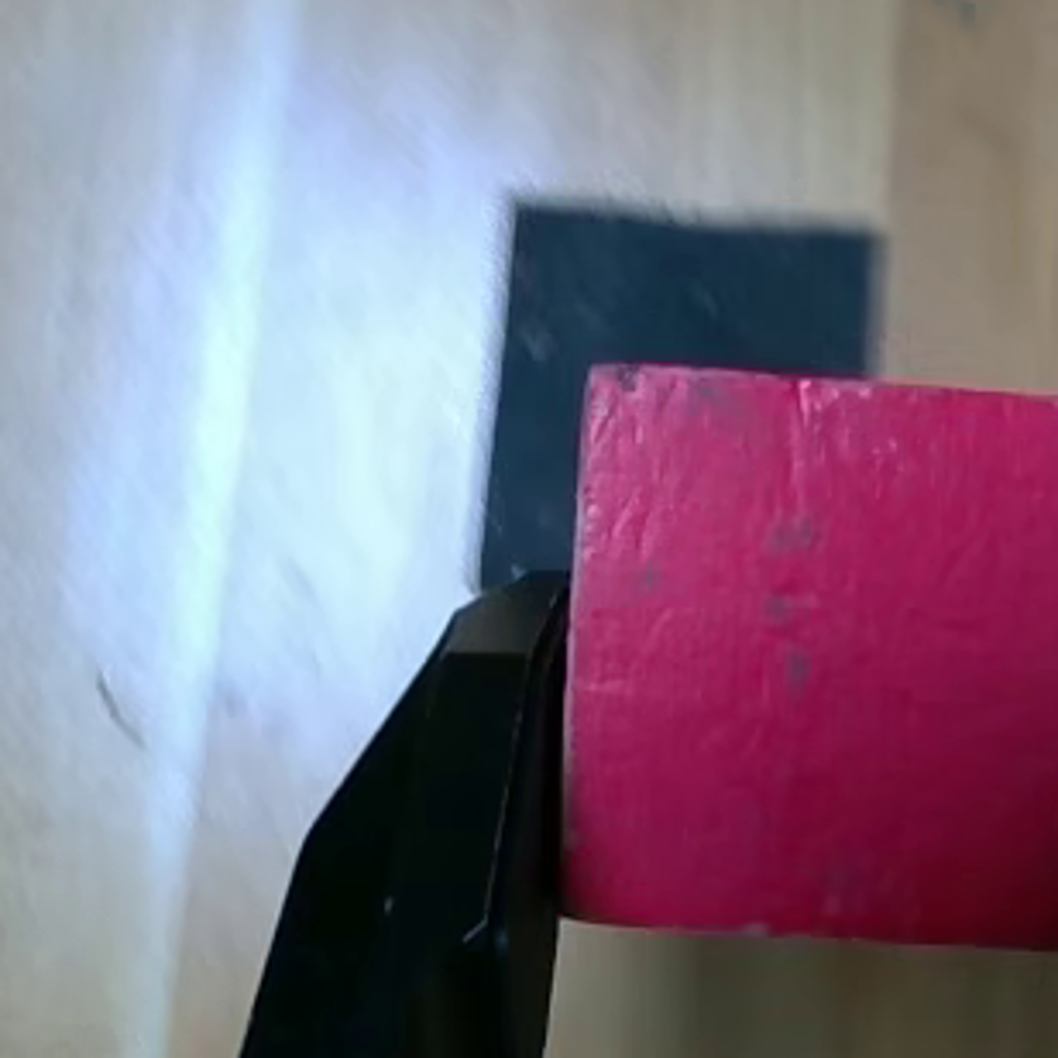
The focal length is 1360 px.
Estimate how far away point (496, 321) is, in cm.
17.9
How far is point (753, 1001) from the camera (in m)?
0.17
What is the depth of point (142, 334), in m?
0.18
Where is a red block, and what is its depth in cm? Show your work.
Pixel: (850, 589)
Edge pixels: (828, 935), (862, 383)
Size in pixels = √((862 − 828)² + (935 − 383)²) = 553 px
Physical size ≈ 3.9 cm
Depth = focal length × physical size ÷ size in pixels = 1360 × 3.9 ÷ 553 = 9.6 cm
